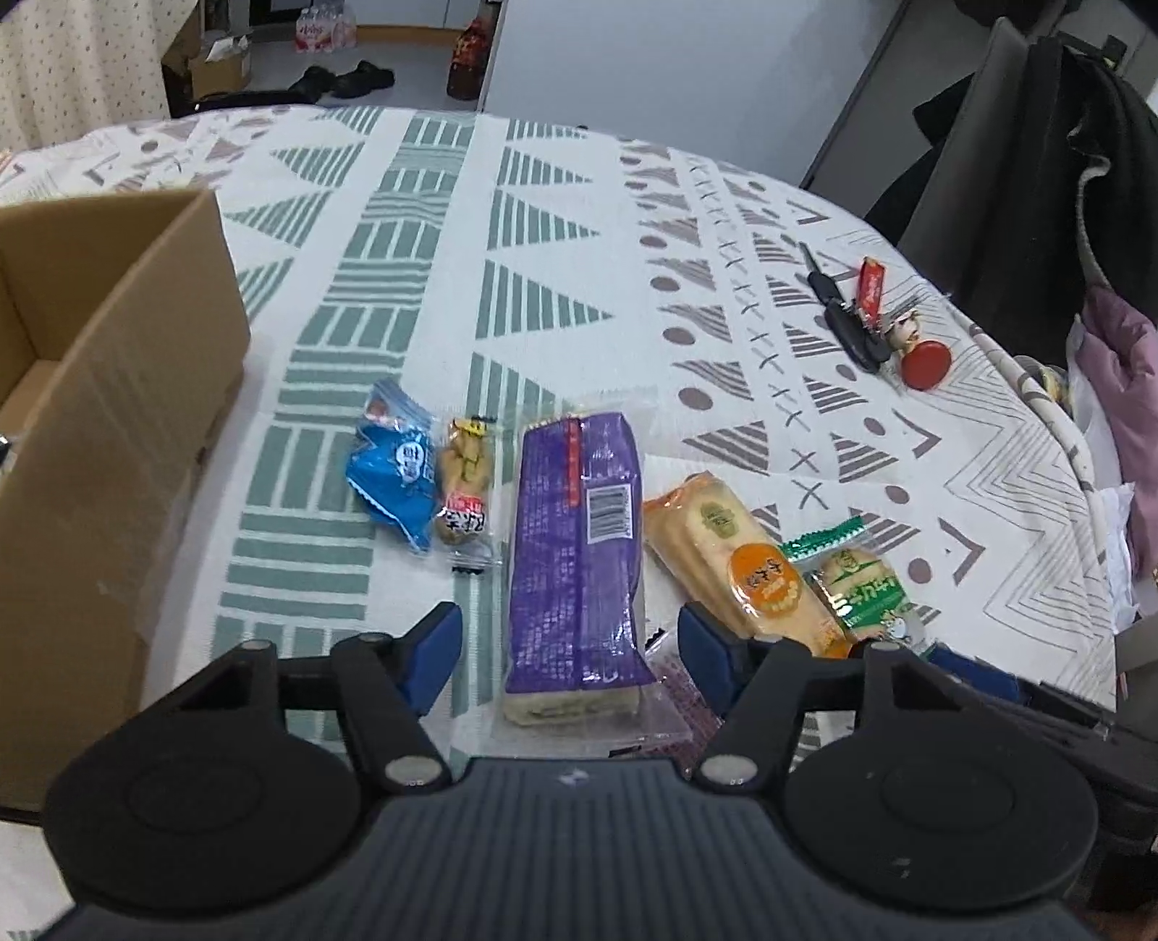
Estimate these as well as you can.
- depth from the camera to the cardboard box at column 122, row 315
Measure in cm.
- 10.5 cm
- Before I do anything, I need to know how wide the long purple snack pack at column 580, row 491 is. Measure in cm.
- 4.3 cm
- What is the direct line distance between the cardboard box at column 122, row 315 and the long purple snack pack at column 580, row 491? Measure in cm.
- 16.0 cm
